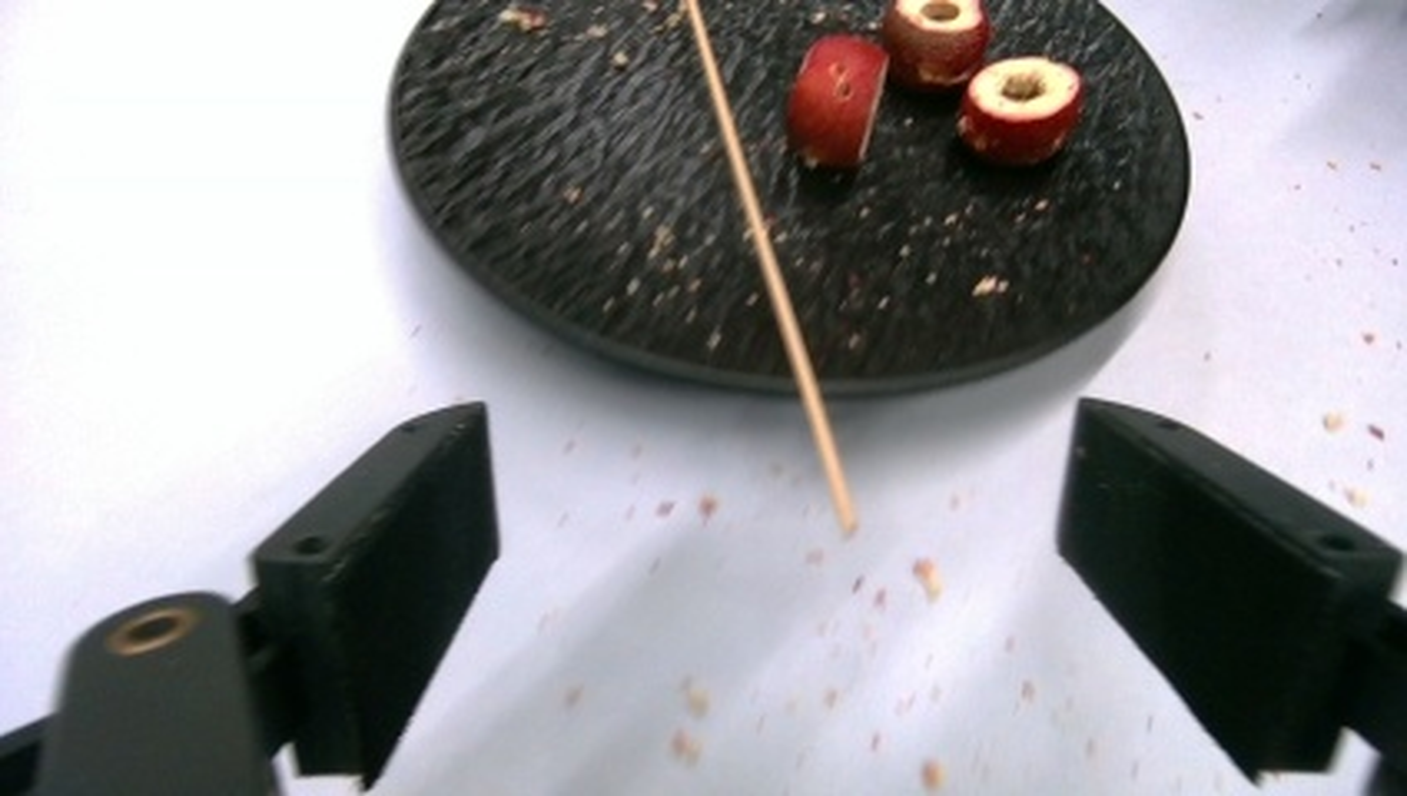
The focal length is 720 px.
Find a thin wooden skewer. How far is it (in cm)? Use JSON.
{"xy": [804, 373], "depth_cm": 14.3}
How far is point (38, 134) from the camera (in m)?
0.203
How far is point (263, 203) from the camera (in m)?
0.192
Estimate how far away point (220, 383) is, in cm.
16.3
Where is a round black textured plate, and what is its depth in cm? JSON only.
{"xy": [960, 260], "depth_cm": 17.2}
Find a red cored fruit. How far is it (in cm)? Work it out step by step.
Position in the image: (837, 91)
Edges: (791, 89), (875, 111)
Apparent span = √((875 - 791)² + (111 - 89)²) = 87 px
Physical span ≈ 2.1 cm
Depth = focal length · physical span / apparent span = 720 · 2.1 / 87 = 17.4 cm
